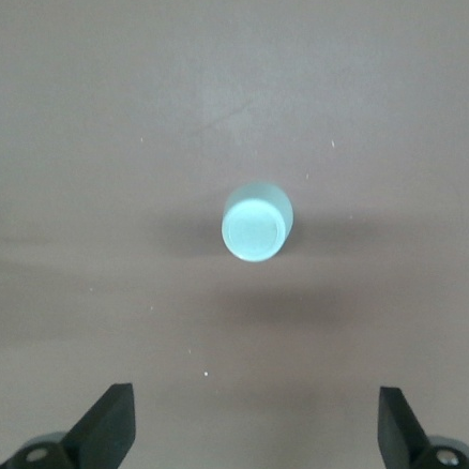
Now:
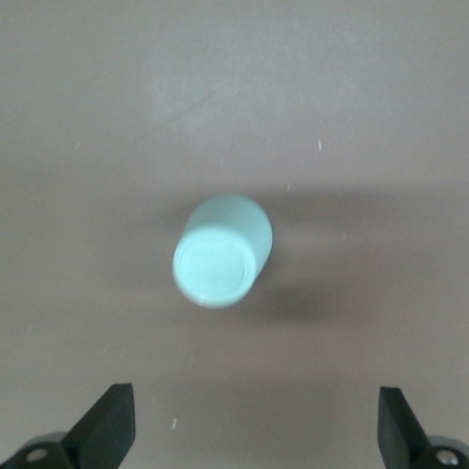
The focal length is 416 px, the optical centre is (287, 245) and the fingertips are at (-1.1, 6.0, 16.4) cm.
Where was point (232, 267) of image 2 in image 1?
[268, 231]
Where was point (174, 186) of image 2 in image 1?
[216, 174]
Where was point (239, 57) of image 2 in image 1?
[272, 73]
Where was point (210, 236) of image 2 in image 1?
[252, 206]
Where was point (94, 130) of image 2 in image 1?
[156, 127]
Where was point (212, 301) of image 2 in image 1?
[250, 259]
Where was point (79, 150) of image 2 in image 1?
[143, 143]
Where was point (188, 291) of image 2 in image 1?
[233, 250]
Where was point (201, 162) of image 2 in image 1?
[239, 155]
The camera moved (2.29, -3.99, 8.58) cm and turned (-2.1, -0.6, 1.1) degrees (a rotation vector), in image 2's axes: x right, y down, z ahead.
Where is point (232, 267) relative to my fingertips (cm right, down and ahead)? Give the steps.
Match in image 1: (268, 231)
Lens distortion: small
With the camera's turn undone = (268, 231) rotated by (2.1, 0.6, -1.1) degrees = (272, 216)
Parallax in y = 216 - 267 = -51 px
Pixels from centre = 216 - 245 = -29 px
Depth = (focal length * move down - pixels from centre * move ahead) / parallax = (416 * (-3.99) - (-29) * 8.58) / (-51) = (-1659.84 - (-248.82)) / (-51) = -1411.02 / (-51) = 27.7 cm
Right of the camera = (x - centre x) * depth / focal length = (232 - 287) * 27.7 / 416 = -3.7 cm
Down from the camera = (y - centre y) * depth / focal length = (267 - 245) * 27.7 / 416 = 1.5 cm
Offset = (right, down, depth) - fingertips = (-3.7, 1.5, 27.7) - (-1.1, 6.0, 16.4) = (-2.6, -4.5, 11.3) cm
Between the fingers? no
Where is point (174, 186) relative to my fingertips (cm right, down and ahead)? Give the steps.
Match in image 1: (216, 174)
Lens distortion: small
With the camera's turn undone = (216, 174) rotated by (2.1, 0.6, -1.1) degrees = (218, 160)
Parallax in x = 218 - 174 = 44 px
Pixels from centre = 218 - 287 = -69 px
Depth = (focal length * move right - pixels from centre * move ahead) / parallax = (416 * 2.29 - (-69) * 8.58) / 44 = (952.64 - (-592.02)) / 44 = 1544.66 / 44 = 35.1 cm
Right of the camera = (x - centre x) * depth / focal length = (174 - 287) * 35.1 / 416 = -9.5 cm
Down from the camera = (y - centre y) * depth / focal length = (186 - 245) * 35.1 / 416 = -5.0 cm
Offset = (right, down, depth) - fingertips = (-9.5, -5.0, 35.1) - (-1.1, 6.0, 16.4) = (-8.4, -11.0, 18.7) cm
Between the fingers? no
